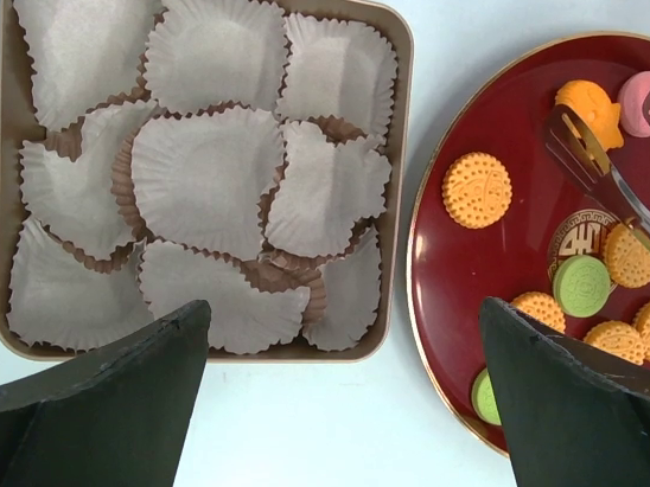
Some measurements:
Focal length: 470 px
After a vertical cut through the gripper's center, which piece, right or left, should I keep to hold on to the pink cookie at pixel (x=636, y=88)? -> right
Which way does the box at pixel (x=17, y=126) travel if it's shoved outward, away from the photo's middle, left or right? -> left
